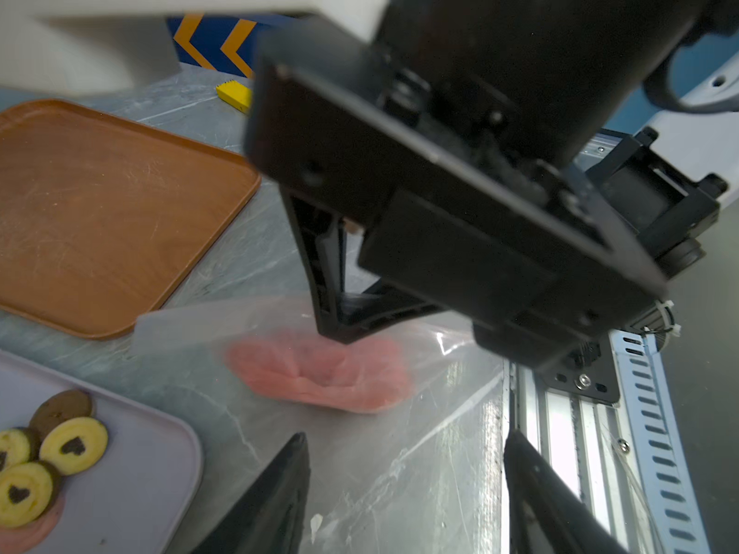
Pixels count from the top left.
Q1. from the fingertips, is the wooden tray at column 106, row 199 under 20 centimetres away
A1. No.

